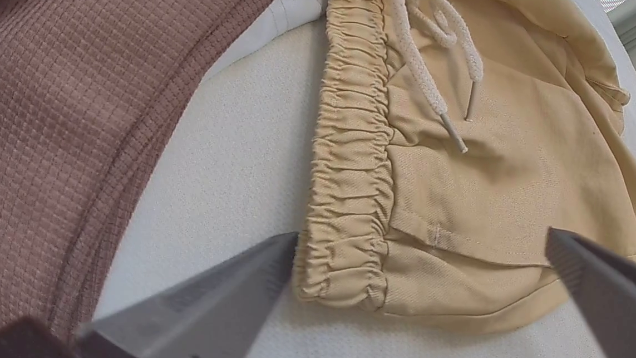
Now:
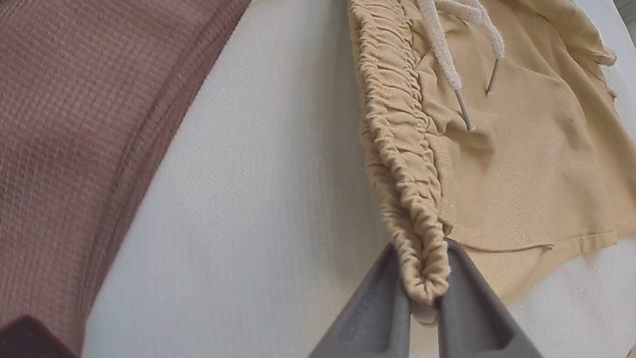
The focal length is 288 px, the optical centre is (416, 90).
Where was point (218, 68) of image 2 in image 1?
[158, 175]
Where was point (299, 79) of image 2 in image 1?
[268, 183]
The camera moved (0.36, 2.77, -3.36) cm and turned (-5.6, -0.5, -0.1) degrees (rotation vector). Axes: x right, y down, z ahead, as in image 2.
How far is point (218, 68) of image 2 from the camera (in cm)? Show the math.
Match in image 1: (158, 175)
Lens distortion: too large to triangulate
Estimated depth ≈ 10.3 cm
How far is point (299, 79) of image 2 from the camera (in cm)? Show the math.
Match in image 1: (268, 183)
Lens distortion: too large to triangulate
Estimated depth ≈ 12.5 cm
